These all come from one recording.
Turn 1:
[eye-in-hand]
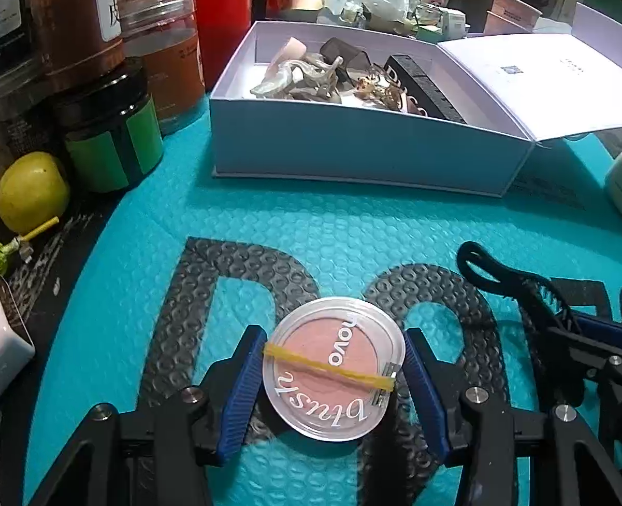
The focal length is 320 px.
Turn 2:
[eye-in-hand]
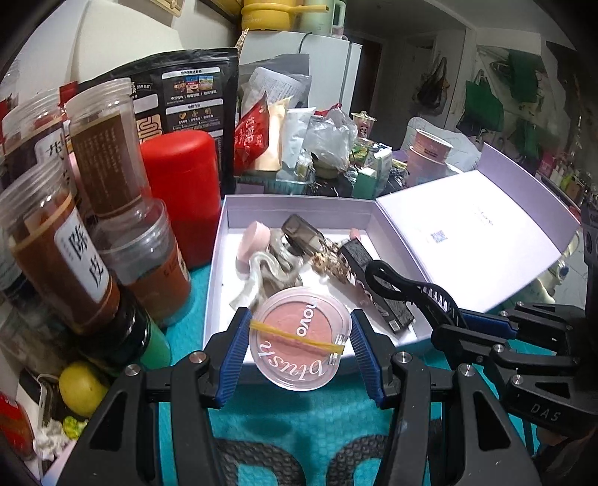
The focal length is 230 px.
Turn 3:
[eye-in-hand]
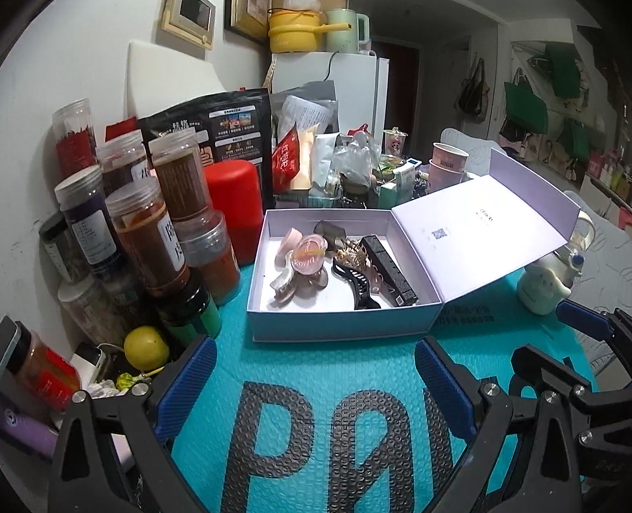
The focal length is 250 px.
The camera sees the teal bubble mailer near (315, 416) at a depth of 0.209 m.
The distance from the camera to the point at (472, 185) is 0.376 m.
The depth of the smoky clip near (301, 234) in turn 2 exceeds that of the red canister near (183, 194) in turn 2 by 0.074 m.
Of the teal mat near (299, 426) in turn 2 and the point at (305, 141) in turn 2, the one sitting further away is the point at (305, 141) in turn 2.
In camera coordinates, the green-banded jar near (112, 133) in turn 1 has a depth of 0.158 m.
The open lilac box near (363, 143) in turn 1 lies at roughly 0.185 m from the camera.
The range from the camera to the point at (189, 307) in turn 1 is 0.145 m.
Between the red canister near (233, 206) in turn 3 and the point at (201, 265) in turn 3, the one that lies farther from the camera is the red canister near (233, 206) in turn 3.
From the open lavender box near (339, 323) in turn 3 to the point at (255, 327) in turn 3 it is 0.092 m.
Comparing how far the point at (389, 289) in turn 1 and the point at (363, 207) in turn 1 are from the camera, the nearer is the point at (389, 289) in turn 1.
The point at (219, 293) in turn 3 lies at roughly 0.309 m from the camera.
